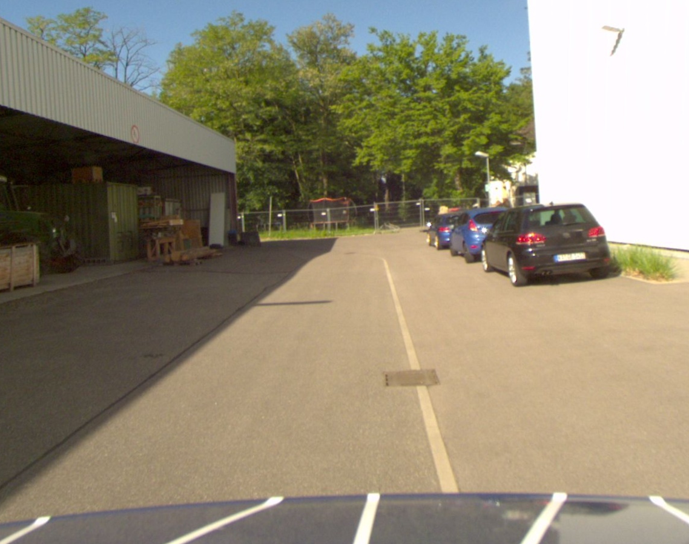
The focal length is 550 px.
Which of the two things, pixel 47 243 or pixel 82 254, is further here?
pixel 82 254

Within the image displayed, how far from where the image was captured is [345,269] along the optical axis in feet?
53.4

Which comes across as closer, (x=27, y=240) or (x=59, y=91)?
(x=59, y=91)

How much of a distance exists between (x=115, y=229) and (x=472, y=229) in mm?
12664

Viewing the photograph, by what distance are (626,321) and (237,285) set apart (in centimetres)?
892

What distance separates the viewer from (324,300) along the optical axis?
35.4ft

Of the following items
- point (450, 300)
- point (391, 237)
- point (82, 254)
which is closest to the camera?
point (450, 300)

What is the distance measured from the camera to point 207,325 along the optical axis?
28.1 feet

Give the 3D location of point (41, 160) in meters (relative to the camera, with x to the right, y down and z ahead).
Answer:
(-14.45, -5.43, 26.85)

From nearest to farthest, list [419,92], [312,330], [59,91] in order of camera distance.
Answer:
[312,330] < [59,91] < [419,92]

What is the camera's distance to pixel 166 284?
14.3 meters

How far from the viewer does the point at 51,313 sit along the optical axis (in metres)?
10.5

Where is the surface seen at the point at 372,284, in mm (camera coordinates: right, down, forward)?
(686, 270, 13204)

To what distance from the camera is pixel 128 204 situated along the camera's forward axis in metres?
20.9

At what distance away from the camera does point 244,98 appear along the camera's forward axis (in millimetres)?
39869

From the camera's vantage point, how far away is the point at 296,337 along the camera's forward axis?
25.4ft

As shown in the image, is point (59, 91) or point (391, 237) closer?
point (59, 91)

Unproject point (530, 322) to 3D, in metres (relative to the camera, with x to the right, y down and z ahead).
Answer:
(2.63, 0.69, 7.75)

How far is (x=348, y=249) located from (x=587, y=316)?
18383mm

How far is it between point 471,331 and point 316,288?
5456 mm

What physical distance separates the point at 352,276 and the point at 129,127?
8234 mm

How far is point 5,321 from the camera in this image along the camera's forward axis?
9.83 meters

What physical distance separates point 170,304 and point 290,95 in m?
39.8
